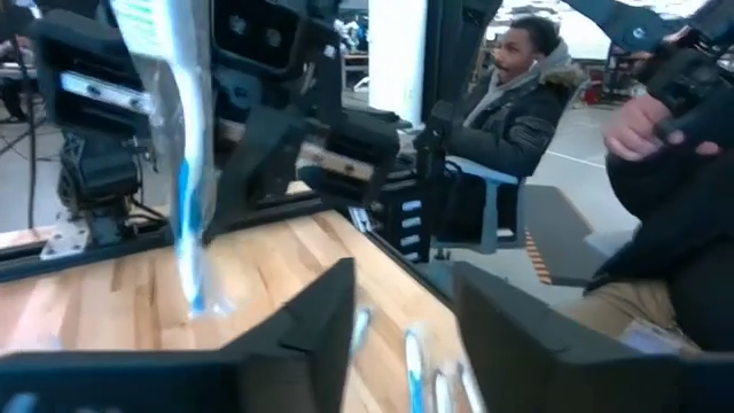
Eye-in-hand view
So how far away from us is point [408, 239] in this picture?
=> 33.5 inches.
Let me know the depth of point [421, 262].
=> 35.5 inches.
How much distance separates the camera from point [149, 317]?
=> 17.2 inches.
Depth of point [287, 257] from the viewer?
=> 22.0 inches.
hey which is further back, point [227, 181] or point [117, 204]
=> Point [117, 204].
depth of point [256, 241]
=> 23.8 inches.
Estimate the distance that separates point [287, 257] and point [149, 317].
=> 7.5 inches.
